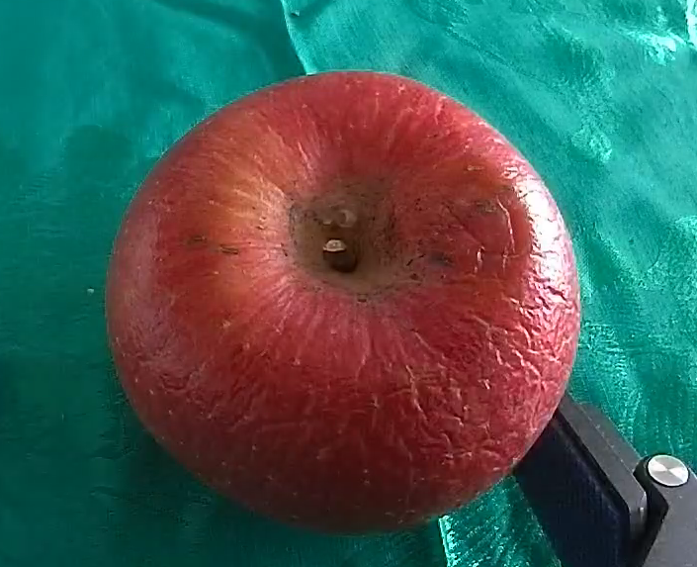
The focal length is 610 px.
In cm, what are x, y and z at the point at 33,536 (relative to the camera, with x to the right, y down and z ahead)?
(-5.4, 4.9, 9.4)

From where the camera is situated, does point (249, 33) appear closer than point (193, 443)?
No

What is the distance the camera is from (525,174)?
0.281 ft

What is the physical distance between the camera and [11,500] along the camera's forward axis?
0.315ft

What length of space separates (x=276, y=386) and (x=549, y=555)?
7.9cm

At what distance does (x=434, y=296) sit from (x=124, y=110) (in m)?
0.10

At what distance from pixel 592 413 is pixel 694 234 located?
0.281ft

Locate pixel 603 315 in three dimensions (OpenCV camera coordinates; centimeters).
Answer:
(6.1, 1.0, 13.7)

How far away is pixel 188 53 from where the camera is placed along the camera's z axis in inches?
5.86

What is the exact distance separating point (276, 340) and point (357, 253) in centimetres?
1.9

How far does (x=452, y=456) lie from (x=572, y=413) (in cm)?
3.5

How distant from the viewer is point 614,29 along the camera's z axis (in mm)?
187

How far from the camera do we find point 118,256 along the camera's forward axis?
0.251ft

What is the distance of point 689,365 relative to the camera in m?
0.13

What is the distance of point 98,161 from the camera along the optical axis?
0.426 ft

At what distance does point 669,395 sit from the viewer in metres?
0.13

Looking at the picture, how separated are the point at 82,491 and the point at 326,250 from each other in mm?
65

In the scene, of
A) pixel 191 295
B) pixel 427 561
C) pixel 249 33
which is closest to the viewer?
pixel 191 295

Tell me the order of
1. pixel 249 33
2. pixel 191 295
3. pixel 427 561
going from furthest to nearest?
pixel 249 33 > pixel 427 561 > pixel 191 295

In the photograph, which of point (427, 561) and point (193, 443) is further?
point (427, 561)

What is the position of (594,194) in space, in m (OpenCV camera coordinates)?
(0.066, -0.020, 0.152)

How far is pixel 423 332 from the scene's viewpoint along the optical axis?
0.238 feet

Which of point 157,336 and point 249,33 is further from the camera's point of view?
point 249,33
